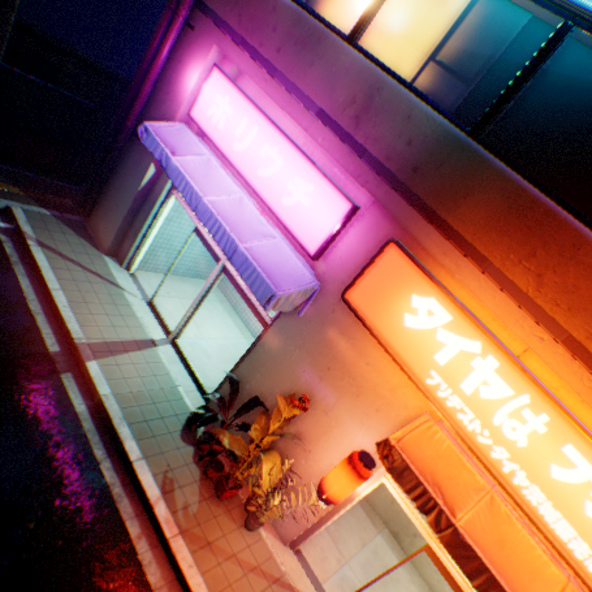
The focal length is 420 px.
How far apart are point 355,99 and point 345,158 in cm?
87

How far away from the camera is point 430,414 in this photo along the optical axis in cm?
581

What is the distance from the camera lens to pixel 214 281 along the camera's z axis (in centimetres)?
895

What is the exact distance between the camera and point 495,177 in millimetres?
5380

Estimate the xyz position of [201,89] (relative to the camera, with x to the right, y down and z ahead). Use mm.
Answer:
(-1950, -4224, 9162)

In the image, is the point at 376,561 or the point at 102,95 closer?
the point at 376,561

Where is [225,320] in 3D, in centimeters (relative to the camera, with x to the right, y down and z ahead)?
(-197, 75, 1181)

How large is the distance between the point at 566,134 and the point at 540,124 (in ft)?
1.21

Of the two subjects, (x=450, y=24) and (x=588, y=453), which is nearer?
(x=588, y=453)

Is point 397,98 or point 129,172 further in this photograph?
point 129,172

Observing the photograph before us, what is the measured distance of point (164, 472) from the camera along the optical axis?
6862 millimetres

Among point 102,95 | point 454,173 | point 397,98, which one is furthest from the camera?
point 102,95

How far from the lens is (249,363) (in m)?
7.96

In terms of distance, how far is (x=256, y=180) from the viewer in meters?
7.91

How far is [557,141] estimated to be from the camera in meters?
5.59

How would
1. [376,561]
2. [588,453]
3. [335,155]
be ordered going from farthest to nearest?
[376,561], [335,155], [588,453]

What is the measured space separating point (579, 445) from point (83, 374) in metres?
7.85

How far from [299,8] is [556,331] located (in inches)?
259

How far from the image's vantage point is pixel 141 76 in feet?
31.5

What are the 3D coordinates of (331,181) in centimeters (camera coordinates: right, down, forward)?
(58, -182, 695)

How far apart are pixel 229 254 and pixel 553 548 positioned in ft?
20.3

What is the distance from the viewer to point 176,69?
370 inches

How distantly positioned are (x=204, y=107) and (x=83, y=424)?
21.3ft
